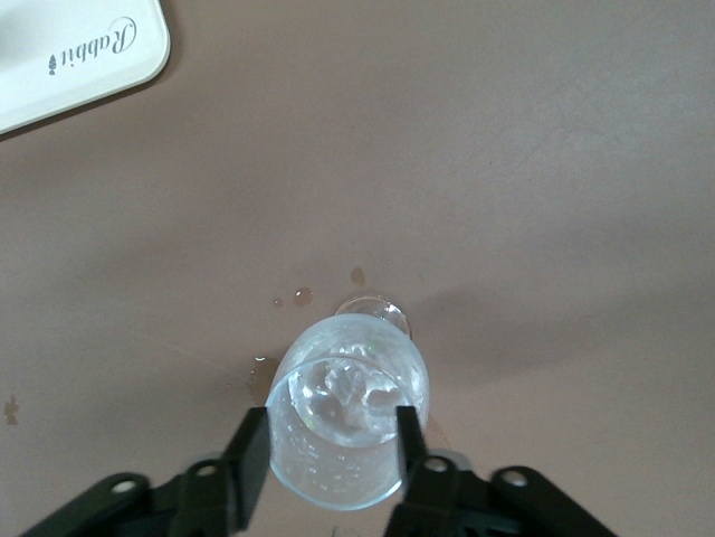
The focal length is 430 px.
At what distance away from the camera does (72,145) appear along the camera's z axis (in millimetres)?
384

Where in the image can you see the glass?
[348,413]

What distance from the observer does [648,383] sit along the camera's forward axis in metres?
0.349

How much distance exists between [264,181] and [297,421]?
0.230 metres

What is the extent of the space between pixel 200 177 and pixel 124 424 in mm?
235

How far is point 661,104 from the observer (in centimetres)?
33.8

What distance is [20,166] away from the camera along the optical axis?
38.9 cm

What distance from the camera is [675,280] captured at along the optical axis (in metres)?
0.344

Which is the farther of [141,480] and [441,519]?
[141,480]

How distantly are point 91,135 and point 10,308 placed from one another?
0.581 ft

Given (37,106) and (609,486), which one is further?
(37,106)

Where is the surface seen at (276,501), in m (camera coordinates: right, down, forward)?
(-0.074, 0.206, 0.382)

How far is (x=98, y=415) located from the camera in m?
0.393

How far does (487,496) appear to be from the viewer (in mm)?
108

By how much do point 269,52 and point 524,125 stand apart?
221 millimetres

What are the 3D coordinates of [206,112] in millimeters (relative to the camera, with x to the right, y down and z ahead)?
(-133, -136, 372)

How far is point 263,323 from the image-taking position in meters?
0.376

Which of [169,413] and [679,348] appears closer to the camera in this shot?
[679,348]
